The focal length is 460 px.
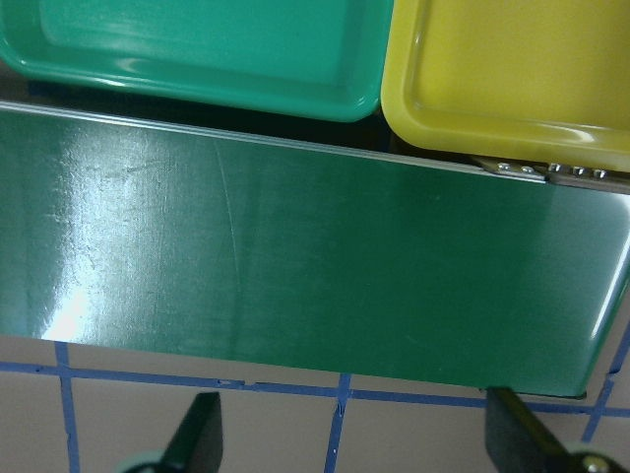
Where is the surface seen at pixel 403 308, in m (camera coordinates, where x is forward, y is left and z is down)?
(0.299, -0.056, 0.047)

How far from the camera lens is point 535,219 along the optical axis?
0.910 feet

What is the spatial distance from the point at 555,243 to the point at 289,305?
6.73 inches

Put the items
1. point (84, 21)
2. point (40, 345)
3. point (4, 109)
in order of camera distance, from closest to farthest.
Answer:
point (4, 109)
point (84, 21)
point (40, 345)

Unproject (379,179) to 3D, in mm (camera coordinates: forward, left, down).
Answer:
(268, -37, -33)

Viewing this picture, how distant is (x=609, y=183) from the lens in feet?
0.888

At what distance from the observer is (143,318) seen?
0.300m

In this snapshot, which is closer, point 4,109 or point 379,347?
point 4,109

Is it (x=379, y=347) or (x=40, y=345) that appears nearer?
(x=379, y=347)

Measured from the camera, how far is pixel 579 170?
27.7cm

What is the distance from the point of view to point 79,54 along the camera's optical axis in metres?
0.297

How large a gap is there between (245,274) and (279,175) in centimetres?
6.7

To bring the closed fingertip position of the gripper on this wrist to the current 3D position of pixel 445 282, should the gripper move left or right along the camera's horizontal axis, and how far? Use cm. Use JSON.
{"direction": "right", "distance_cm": 7.0}

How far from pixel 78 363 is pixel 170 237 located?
196 mm

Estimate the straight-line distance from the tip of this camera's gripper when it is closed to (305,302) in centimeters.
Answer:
13.8

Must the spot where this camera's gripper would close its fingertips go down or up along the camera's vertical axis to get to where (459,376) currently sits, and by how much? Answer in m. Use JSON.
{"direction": "down", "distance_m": 0.040}

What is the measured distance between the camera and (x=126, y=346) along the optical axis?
308 millimetres

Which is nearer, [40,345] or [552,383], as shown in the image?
[552,383]

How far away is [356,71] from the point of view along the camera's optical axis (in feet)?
1.004

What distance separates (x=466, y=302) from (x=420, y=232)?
0.193 feet

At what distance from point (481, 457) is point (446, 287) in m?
0.244

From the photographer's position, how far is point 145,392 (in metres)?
0.407

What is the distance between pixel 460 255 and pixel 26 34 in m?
0.307

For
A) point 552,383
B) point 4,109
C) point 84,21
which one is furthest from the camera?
point 552,383

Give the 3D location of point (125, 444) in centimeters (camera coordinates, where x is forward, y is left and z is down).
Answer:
(42.8, 18.0, 19.5)

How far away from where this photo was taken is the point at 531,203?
27.4cm

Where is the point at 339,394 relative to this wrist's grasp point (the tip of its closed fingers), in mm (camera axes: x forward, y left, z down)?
(250, -8, 84)
